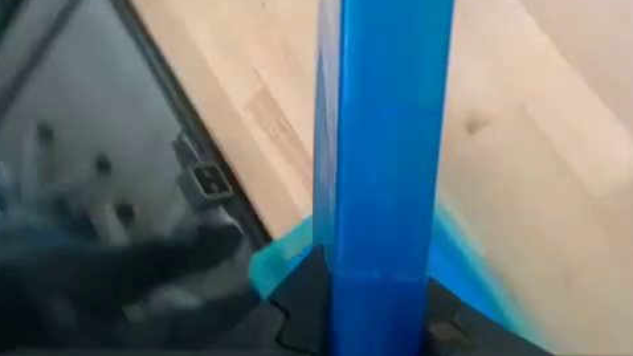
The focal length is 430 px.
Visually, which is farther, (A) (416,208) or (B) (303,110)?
(B) (303,110)

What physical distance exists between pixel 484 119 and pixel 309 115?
0.17m

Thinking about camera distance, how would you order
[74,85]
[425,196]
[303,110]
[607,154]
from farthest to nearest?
1. [74,85]
2. [303,110]
3. [607,154]
4. [425,196]

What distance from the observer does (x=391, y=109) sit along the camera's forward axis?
60mm

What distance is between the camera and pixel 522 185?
37.3 centimetres

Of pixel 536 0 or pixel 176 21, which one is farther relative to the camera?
pixel 176 21

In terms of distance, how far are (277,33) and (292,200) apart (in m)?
0.18

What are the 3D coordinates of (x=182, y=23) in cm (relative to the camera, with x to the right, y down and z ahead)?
(-16.0, -18.4, 51.2)

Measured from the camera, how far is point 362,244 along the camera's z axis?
64 mm

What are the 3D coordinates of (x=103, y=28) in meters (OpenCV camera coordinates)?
(-0.278, -0.196, 0.561)

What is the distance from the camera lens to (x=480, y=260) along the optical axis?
39.1cm

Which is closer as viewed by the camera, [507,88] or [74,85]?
[507,88]

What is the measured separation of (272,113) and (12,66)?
456 mm

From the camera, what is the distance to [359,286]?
6.5 cm

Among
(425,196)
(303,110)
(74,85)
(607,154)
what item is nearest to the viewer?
(425,196)

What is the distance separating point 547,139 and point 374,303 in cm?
35.3

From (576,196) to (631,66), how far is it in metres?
0.11

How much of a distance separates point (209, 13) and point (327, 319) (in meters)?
0.49

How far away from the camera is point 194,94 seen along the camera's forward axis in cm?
51.4

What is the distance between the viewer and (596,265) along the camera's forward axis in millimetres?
354

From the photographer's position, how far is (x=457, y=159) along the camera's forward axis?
39.4 cm

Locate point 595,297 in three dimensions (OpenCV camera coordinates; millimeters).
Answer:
(231, 99, 356)

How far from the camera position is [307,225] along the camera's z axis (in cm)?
39.7
